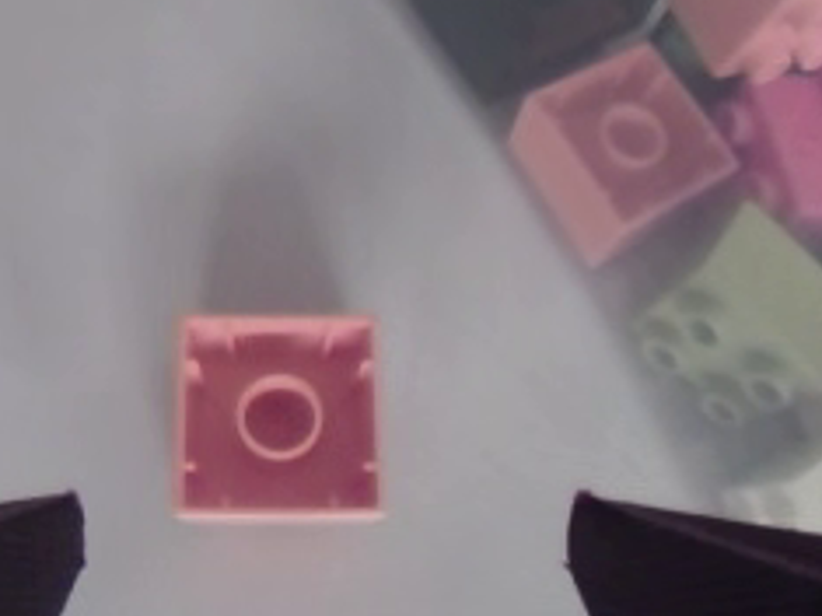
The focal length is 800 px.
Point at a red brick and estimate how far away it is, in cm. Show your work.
Location: (278, 418)
Edges: (176, 416), (376, 416)
Apparent size = 376 − 176 = 200 px
Real size ≈ 3.1 cm
Depth = focal length × real size ÷ apparent size = 800 × 3.1 ÷ 200 = 12.4 cm
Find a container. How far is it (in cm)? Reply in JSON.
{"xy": [54, 106], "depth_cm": 16.0}
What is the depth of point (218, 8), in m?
0.17
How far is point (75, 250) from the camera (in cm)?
15.0
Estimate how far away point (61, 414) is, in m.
0.14
